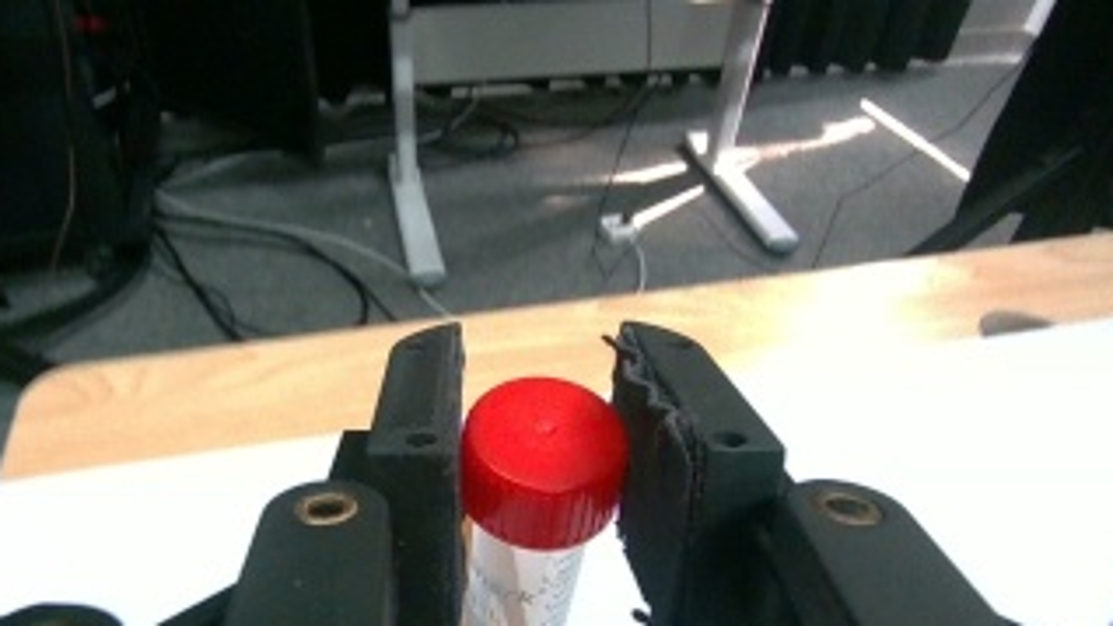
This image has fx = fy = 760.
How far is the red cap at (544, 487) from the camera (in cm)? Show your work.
True size ≈ 2.1 cm
Edge pixels: (544, 379), (544, 547)
Apparent size = 547 - 379 = 168 px
Distance = focal length × true size / apparent size = 760 × 2.1 / 168 = 9.5 cm
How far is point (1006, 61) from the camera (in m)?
2.328
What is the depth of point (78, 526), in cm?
30.5
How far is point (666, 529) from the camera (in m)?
0.081
